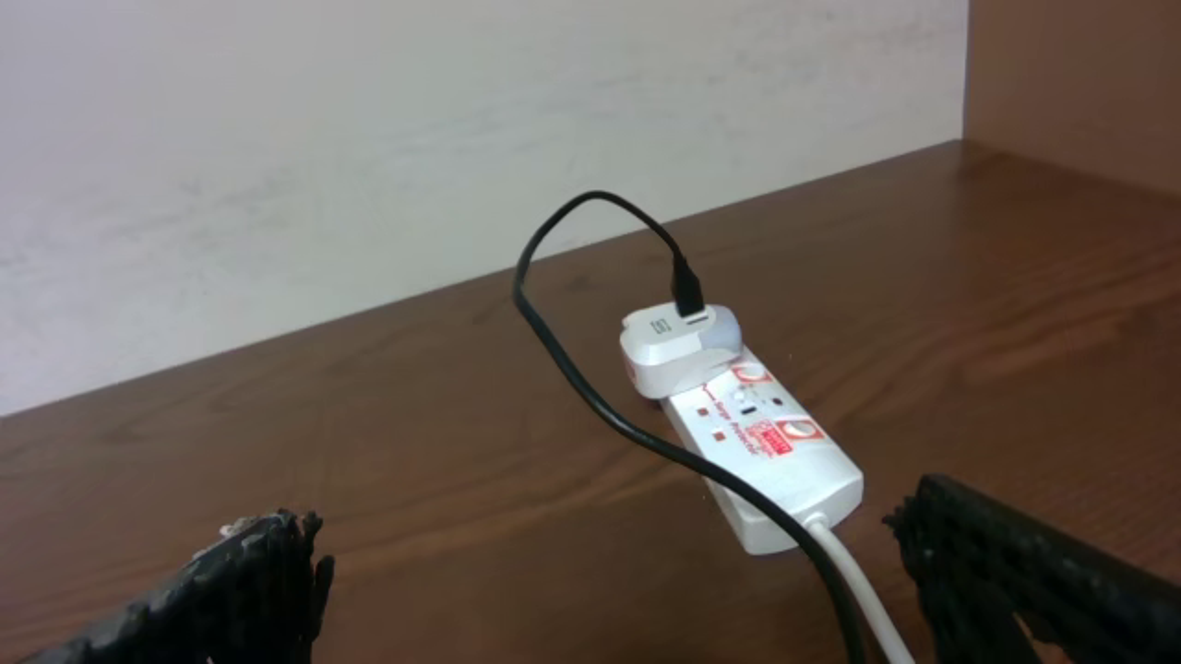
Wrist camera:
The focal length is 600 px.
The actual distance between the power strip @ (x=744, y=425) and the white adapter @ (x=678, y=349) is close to 5.5 cm.
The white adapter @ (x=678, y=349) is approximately 6.7 cm in width.
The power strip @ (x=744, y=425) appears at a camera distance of 31.5 cm.
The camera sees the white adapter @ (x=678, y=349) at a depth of 33.7 cm.
